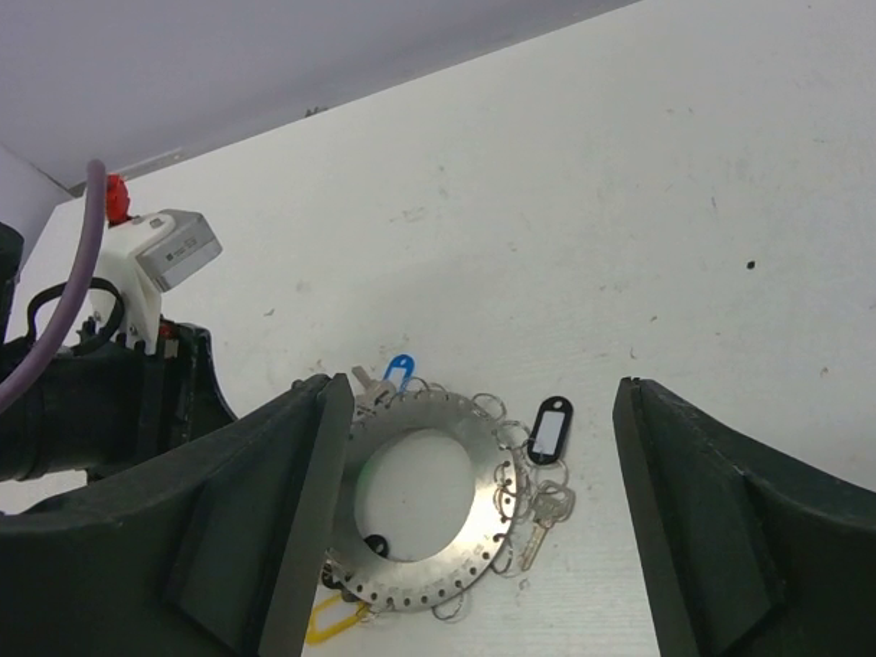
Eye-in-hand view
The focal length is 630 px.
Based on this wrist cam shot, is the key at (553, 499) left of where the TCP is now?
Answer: no
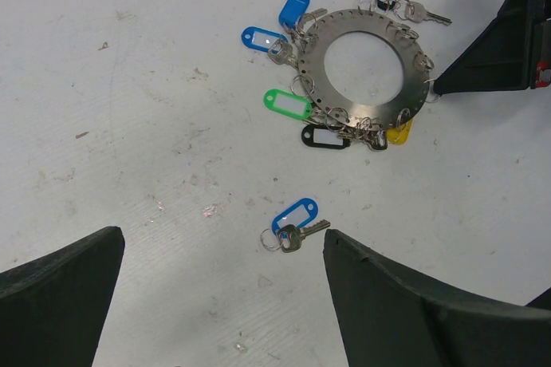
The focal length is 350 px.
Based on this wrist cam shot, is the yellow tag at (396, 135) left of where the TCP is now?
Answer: no
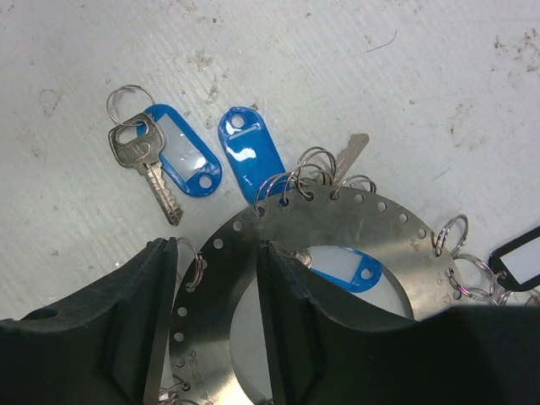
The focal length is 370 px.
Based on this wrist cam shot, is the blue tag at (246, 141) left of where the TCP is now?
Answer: no
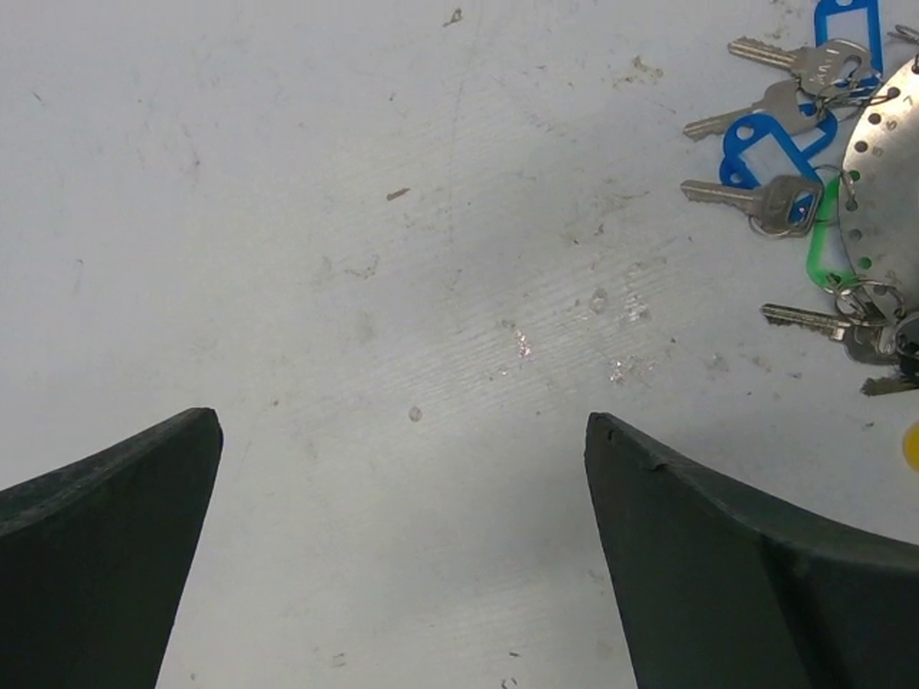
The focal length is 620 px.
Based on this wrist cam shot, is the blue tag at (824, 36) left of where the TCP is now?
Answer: no
